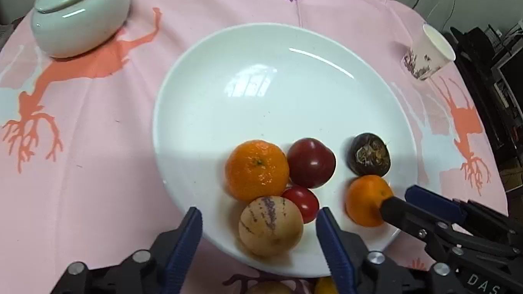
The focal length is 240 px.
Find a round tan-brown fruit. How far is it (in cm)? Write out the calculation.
Pixel: (272, 221)
Edge pixels: (238, 226), (302, 226)
Size in the image = 302 - 238 = 64 px
Real size ≈ 4.0 cm
Distance = focal length · real size / size in the image = 240 · 4.0 / 64 = 15.0 cm
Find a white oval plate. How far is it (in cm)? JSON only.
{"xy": [278, 83], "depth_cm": 24.0}
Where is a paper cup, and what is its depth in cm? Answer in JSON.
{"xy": [430, 52], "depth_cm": 25.8}
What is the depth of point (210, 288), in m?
0.157
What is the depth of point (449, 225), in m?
0.098
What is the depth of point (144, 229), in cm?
16.1
